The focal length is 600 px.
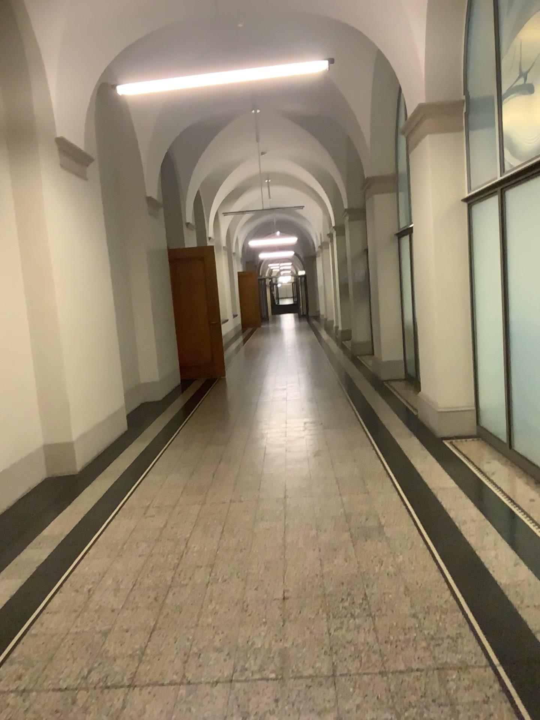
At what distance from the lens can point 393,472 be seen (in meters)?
4.75

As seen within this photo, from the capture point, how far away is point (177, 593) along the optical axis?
3.07 meters

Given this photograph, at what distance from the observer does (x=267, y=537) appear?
12.1ft

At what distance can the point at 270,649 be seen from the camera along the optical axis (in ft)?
8.30

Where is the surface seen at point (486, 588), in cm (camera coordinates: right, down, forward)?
(104, 110, 288)

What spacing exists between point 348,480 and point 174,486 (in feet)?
4.50

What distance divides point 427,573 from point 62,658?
5.81ft

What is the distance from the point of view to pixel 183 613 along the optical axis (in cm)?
287

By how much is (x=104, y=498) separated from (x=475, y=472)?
9.39ft

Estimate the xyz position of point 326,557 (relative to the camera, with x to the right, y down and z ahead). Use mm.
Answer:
(309, 1114, 3363)

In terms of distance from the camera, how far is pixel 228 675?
2389mm

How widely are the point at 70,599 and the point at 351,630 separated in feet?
4.77

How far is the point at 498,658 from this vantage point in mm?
2367

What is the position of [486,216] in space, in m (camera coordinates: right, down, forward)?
(1.74, -1.14, 4.86)

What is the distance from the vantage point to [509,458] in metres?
4.87

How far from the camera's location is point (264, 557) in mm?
3428
